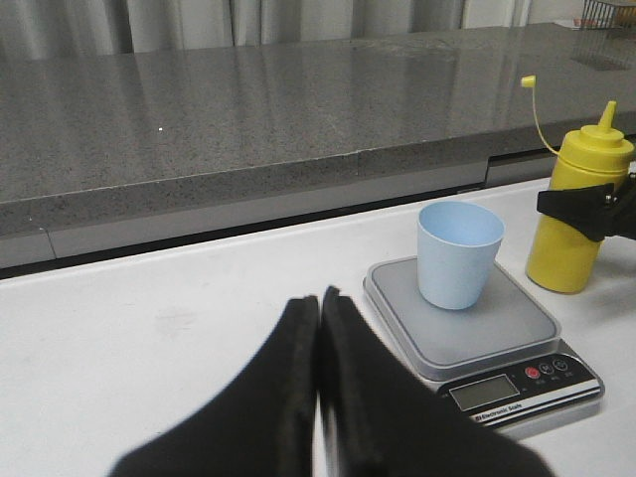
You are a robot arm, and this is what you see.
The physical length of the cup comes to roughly 10.1cm.
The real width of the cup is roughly 6.5cm.
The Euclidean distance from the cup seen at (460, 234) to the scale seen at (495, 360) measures 11.7cm.
